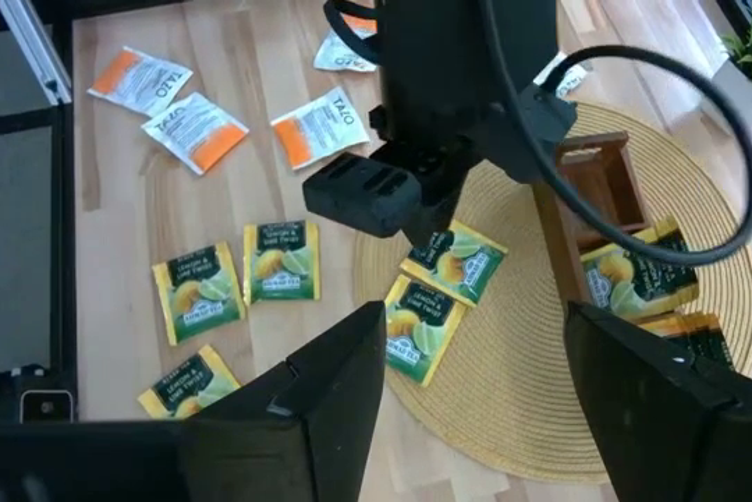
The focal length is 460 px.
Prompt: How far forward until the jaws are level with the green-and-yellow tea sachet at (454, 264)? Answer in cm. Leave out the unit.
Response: 28.1

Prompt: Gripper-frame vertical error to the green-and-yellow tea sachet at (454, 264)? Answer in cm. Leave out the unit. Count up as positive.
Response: -10.3

